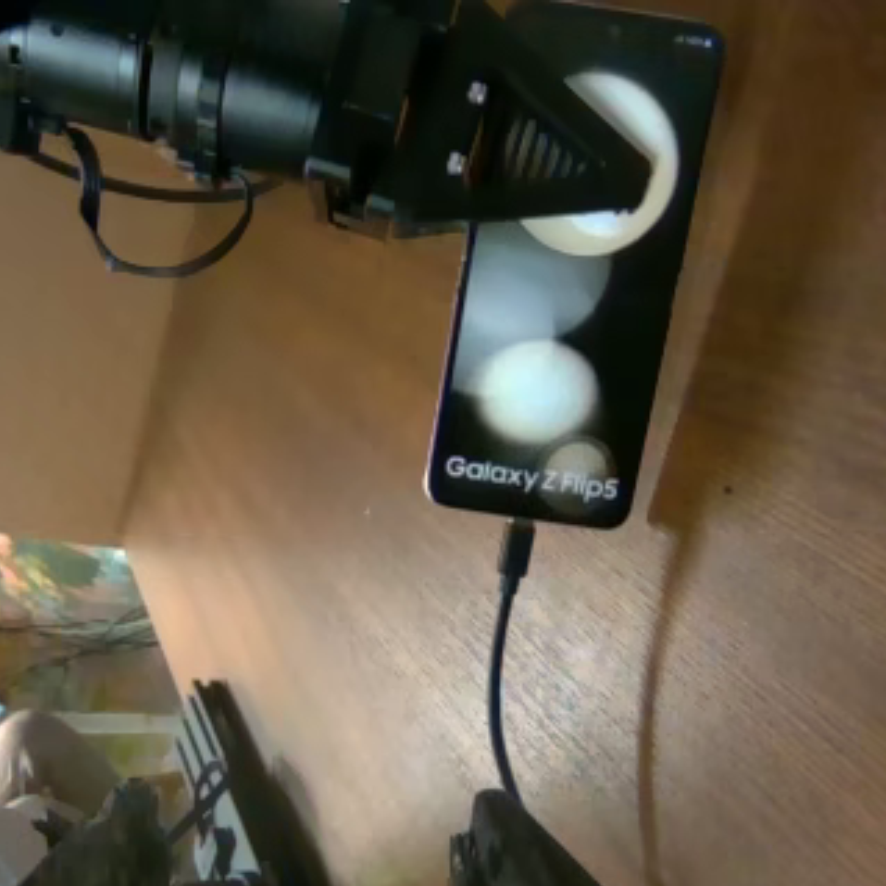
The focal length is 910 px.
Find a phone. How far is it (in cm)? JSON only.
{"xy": [570, 279], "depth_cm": 29.3}
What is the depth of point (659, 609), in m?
0.309
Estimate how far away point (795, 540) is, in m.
0.266
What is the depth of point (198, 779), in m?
0.606
